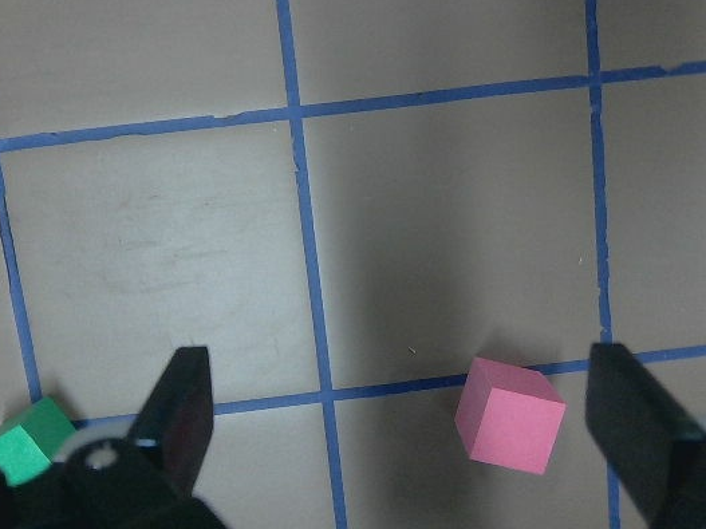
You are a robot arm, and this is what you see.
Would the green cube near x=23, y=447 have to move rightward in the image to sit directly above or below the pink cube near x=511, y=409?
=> Yes.
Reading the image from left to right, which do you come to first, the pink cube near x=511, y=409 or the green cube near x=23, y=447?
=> The green cube.
